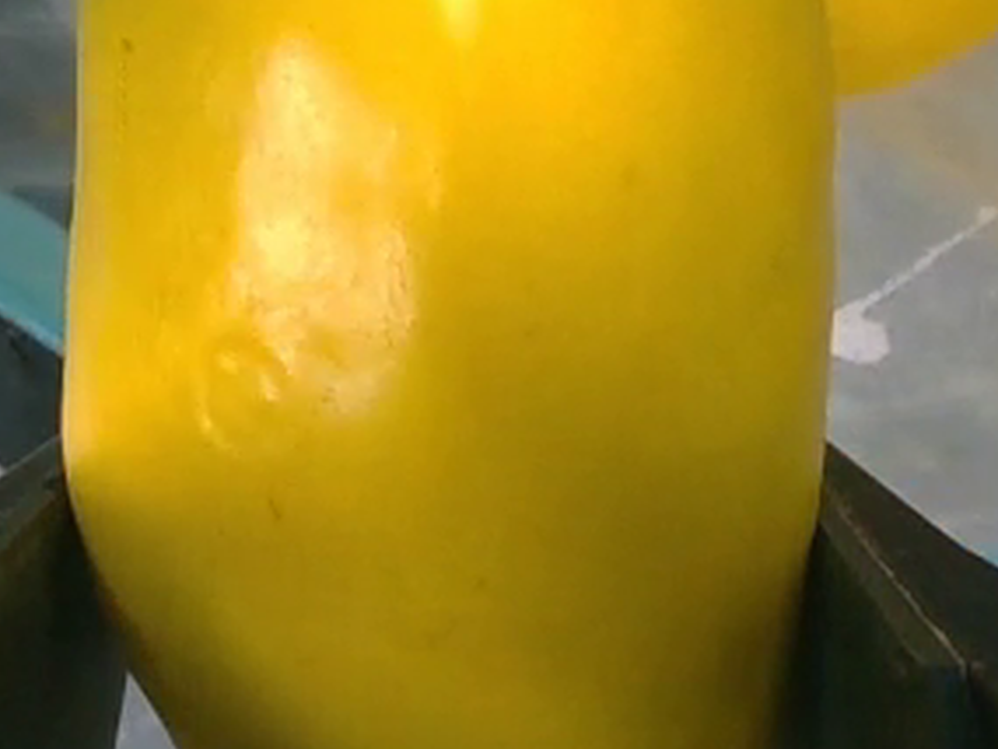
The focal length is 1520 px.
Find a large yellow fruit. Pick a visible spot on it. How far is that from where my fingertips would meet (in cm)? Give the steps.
Where the fingertips would meet: at (458, 446), depth ≈ 14.9 cm
Large yellow fruit: at (460, 229), depth ≈ 9.5 cm
Ahead = object depth - fingertip depth = 9.5 - 14.9 = -5.4 cm
Right of the fingertips ≈ 0.2 cm
Down from the fingertips ≈ -2.0 cm
Distance = sqrt(ahead^2 + right^2 + down^2) = sqrt((-5.4)^2 + 0.2^2 + (-2.0)^2) = 5.8 cm
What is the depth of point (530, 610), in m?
0.102
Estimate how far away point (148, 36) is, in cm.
10.1
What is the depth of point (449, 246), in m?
0.095
